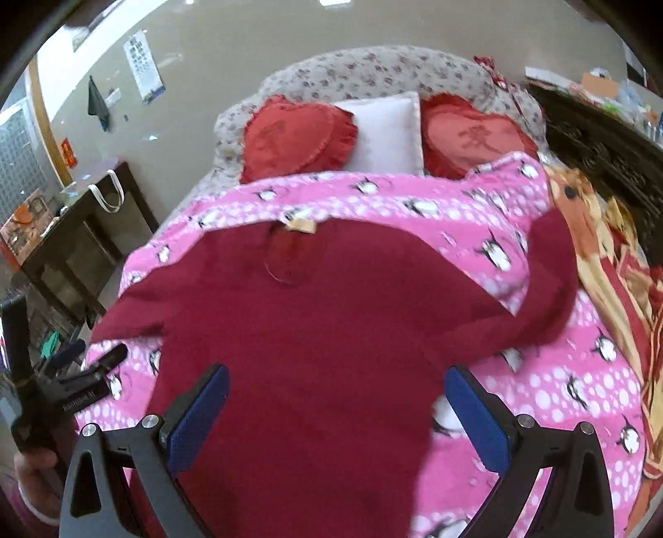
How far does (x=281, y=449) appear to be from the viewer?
0.211 m

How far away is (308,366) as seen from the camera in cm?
26.1

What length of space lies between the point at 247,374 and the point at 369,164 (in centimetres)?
63.9

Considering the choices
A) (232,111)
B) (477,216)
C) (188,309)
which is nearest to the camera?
(477,216)

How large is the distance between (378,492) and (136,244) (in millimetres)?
2438

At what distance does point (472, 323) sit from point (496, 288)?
8.5cm

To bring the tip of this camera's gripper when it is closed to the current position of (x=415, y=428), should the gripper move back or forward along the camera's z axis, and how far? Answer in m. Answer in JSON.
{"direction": "forward", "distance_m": 0.070}

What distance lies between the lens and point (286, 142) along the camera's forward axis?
25.60 inches

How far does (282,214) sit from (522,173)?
1.513ft

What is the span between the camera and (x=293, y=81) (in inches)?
26.70

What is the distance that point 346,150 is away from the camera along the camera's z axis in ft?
2.043

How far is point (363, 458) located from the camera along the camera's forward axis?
19.3 cm

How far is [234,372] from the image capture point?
0.277 metres

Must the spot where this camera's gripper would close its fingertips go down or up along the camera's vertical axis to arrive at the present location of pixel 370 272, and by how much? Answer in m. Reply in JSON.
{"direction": "up", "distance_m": 0.061}

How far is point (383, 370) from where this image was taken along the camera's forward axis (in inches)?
9.22

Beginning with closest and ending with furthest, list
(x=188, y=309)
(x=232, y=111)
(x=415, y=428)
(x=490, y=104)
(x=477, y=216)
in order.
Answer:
(x=415, y=428) < (x=477, y=216) < (x=188, y=309) < (x=490, y=104) < (x=232, y=111)

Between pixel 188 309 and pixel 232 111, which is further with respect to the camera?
pixel 232 111

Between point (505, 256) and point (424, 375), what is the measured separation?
197 mm

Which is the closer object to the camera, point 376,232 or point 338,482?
point 338,482

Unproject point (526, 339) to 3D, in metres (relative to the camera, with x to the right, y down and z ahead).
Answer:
(0.192, 0.046, 0.199)

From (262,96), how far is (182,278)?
82.3 cm

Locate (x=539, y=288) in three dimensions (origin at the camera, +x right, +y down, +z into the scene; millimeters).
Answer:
(250, -6, 236)

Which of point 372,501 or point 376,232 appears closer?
point 372,501

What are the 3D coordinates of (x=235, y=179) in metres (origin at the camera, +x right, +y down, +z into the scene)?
(-0.353, -0.413, 0.811)

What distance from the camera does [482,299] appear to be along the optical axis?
0.848 feet

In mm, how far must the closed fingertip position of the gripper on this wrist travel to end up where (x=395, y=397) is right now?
122

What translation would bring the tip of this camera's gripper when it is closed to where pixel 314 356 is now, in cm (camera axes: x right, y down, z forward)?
(-2.1, 3.0, 13.3)
